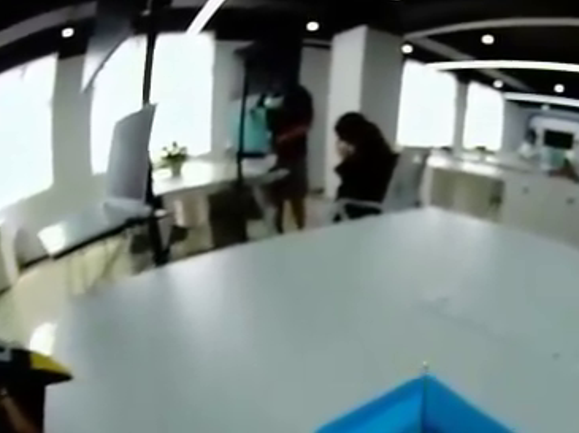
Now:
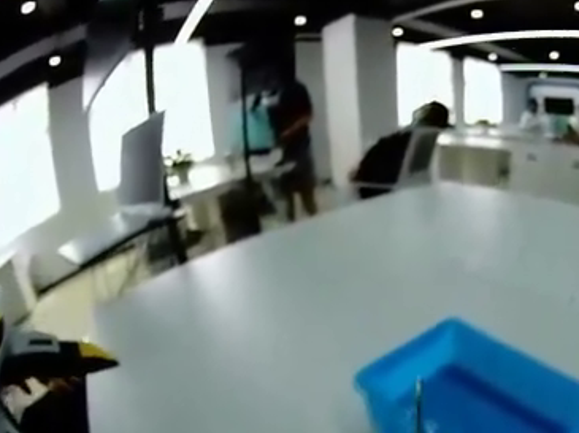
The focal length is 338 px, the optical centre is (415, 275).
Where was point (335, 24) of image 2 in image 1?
[346, 34]
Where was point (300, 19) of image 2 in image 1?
[312, 25]
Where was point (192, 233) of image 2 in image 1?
[178, 230]
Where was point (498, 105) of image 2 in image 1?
[498, 132]
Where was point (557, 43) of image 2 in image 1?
[564, 77]
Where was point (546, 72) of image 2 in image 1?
[549, 104]
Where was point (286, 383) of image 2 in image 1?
[247, 418]
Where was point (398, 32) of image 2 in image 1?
[408, 49]
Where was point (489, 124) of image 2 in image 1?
[486, 151]
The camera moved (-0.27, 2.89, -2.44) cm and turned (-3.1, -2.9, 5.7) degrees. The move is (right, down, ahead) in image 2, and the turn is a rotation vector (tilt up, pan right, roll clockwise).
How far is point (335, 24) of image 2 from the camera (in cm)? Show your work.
Match in image 1: (346, 34)
Lens distortion: too large to triangulate
Depth by eye ~ 298.6 cm
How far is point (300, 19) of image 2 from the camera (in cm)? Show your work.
Match in image 1: (312, 25)
Lens distortion: too large to triangulate
Depth by eye ~ 313.2 cm
